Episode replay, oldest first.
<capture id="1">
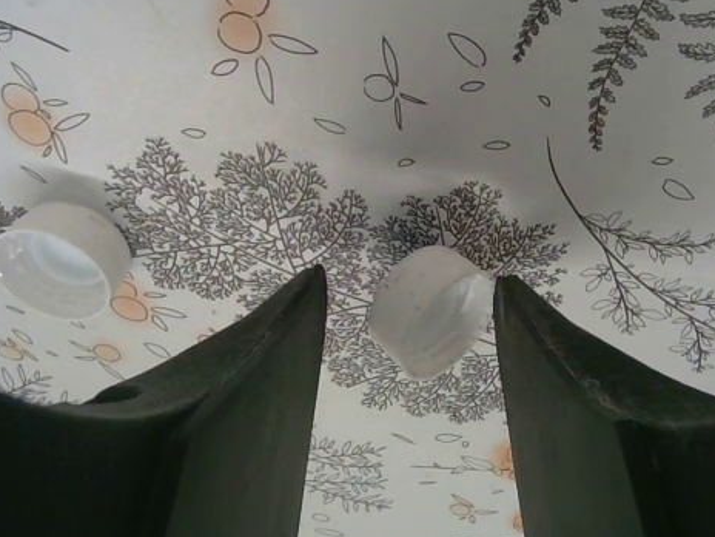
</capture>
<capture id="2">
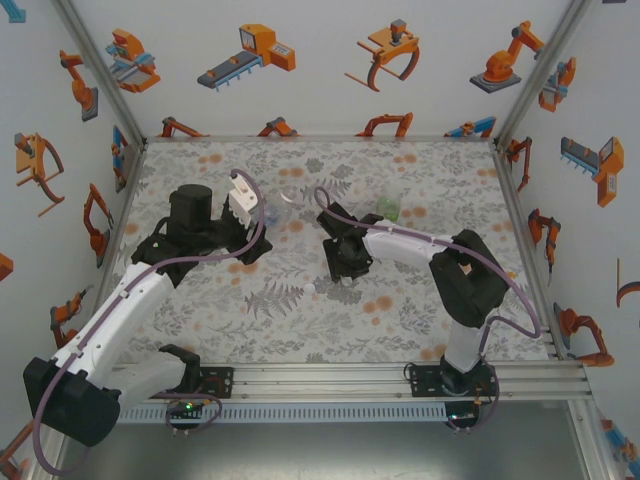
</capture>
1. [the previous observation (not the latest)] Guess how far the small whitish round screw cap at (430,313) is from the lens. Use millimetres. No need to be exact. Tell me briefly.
Maybe 141 mm.
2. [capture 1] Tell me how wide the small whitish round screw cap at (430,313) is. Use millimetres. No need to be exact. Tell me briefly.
Roughly 30 mm.
